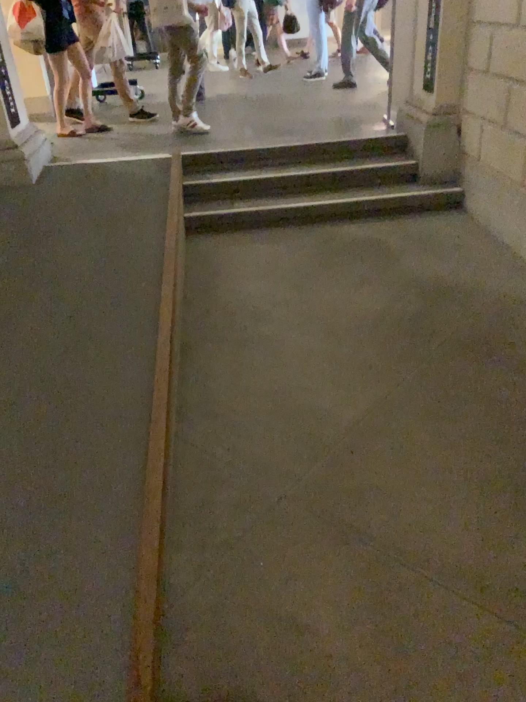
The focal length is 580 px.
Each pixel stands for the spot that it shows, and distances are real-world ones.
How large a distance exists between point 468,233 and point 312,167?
4.52 ft

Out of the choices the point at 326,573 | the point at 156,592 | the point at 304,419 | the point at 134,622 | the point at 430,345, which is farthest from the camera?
the point at 430,345

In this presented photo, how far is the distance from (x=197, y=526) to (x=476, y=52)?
3551 mm

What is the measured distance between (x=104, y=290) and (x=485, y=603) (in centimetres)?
220

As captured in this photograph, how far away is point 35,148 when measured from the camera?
4.22 m

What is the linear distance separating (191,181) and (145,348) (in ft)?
7.80

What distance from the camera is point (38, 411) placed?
2.25 m

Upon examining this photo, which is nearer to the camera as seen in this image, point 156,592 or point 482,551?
point 156,592

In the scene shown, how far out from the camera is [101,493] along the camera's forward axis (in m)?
1.89

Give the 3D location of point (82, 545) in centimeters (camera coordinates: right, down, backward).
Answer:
(-54, 60, -173)

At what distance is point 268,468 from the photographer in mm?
2105

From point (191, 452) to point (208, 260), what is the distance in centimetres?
188

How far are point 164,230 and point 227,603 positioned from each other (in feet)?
7.90

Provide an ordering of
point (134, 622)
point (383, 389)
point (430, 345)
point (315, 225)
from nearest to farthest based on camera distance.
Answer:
point (134, 622), point (383, 389), point (430, 345), point (315, 225)

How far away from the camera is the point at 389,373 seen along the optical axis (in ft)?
8.53

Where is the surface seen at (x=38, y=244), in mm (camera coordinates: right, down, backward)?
(-1329, -590, -3453)

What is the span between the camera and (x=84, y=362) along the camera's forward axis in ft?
8.14

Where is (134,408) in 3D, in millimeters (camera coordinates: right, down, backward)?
(-487, 249, -2217)

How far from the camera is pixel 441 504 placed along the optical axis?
1.91 meters

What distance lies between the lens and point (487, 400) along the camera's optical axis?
7.77ft

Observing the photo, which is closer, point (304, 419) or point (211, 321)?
point (304, 419)

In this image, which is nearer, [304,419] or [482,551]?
[482,551]

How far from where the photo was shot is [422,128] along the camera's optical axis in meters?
4.38
